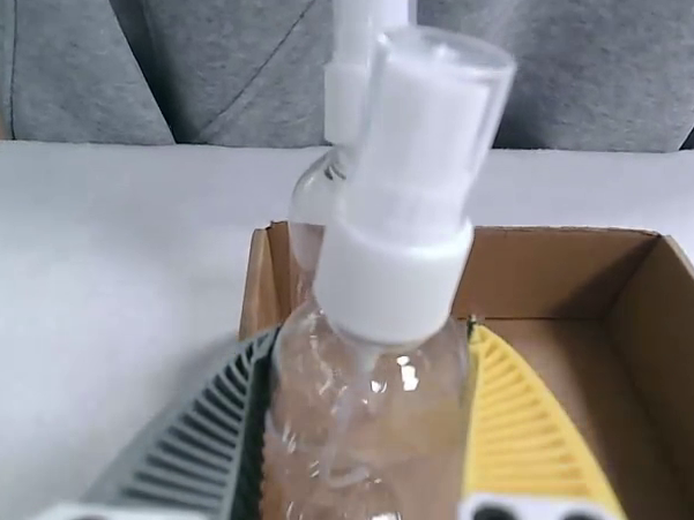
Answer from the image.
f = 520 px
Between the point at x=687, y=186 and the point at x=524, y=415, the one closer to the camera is the point at x=524, y=415.
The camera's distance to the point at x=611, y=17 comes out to 38.6 cm.
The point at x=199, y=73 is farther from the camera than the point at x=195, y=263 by 8.1 cm.
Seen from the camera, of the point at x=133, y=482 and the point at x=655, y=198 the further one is the point at x=655, y=198.
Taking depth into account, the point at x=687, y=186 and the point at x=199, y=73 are 40.8 cm apart.
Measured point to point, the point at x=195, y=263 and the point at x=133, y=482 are 25.1 cm apart.
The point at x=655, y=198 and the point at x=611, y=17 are 14.5 cm apart.
